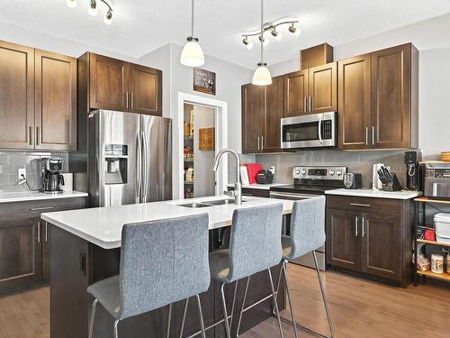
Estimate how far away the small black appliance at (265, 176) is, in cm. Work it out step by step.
Edge pixels: (255, 177), (273, 177)
Physical span ≈ 25.7 cm
Span in pixels = 273 - 255 = 18 px
Focal length ≈ 310 px
Distance from the camera = focal length · physical span / span in pixels = 310 · 25.7 / 18 = 442.6 cm
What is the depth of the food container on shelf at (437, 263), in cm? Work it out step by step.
Edge pixels: (437, 253), (437, 273)
Physical span ≈ 18.6 cm
Span in pixels = 273 - 253 = 20 px
Distance from the camera = focal length · physical span / span in pixels = 310 · 18.6 / 20 = 288.3 cm
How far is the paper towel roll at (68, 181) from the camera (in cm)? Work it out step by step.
Edge pixels: (67, 172), (67, 191)
Physical span ≈ 21.6 cm
Span in pixels = 191 - 172 = 19 px
Distance from the camera = focal length · physical span / span in pixels = 310 · 21.6 / 19 = 352.4 cm
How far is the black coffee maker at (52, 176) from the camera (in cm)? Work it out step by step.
Edge pixels: (52, 157), (53, 192)
Physical span ≈ 37.2 cm
Span in pixels = √((53 - 52)² + (192 - 157)²) = 35 px
Distance from the camera = focal length · physical span / span in pixels = 310 · 37.2 / 35 = 329.5 cm
